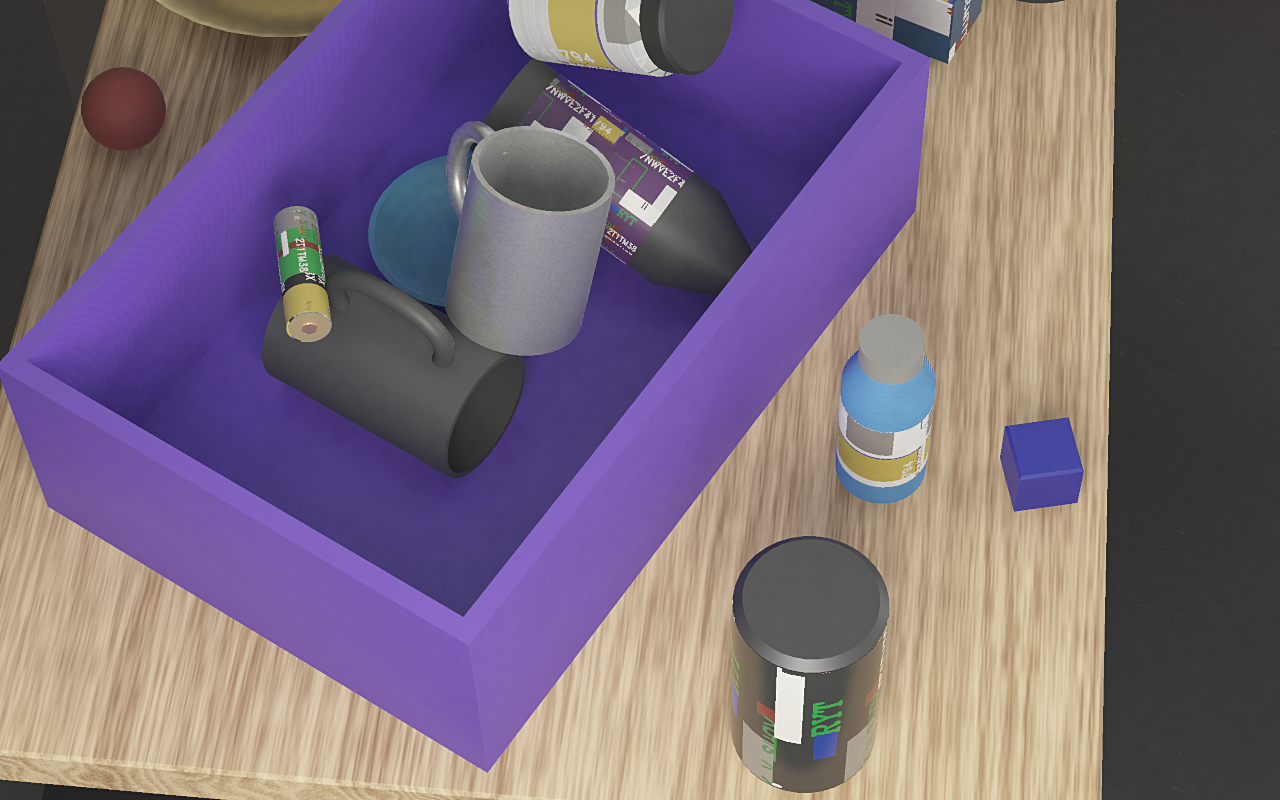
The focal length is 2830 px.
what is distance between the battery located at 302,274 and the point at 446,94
0.7 feet

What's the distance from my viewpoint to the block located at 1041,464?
4.4 feet

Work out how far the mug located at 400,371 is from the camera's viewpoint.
4.3 feet

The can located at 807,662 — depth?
3.8 feet

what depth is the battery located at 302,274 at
4.3 feet

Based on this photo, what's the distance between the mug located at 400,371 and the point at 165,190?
0.5 feet

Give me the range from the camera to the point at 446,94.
4.9 feet

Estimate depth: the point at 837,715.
4.0 feet

